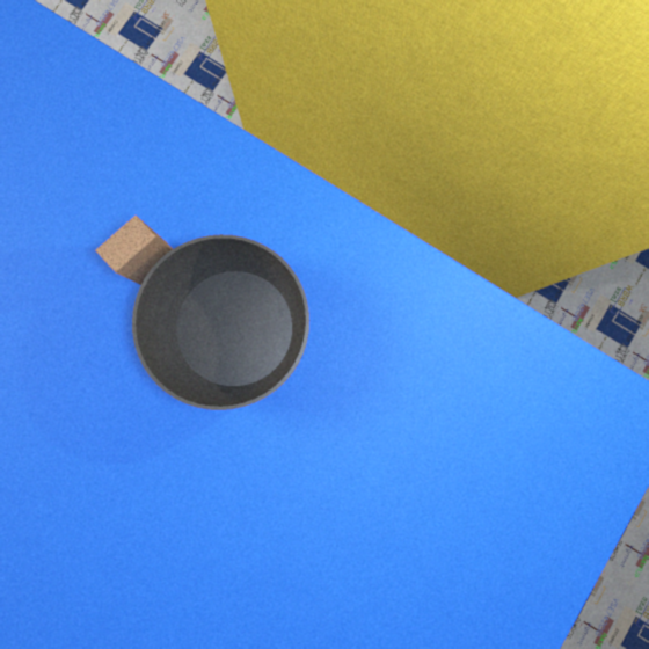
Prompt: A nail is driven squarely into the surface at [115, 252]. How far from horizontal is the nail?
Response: 90 deg.

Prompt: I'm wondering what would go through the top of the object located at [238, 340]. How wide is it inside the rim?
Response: 0.16 m.

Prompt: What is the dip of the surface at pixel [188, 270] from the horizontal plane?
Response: 73 deg.

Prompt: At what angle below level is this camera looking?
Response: 84 deg.

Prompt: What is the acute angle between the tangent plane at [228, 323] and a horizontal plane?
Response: 0 deg.

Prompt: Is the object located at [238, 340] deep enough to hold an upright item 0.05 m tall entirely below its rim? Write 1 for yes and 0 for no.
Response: 1

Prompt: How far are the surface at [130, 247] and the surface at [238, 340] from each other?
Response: 0.15 m.

